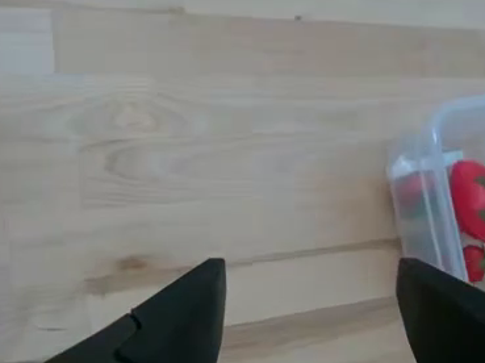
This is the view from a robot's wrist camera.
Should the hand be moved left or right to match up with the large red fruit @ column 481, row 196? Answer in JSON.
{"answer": "right"}

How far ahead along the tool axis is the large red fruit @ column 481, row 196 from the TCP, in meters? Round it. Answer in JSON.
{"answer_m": 0.22}

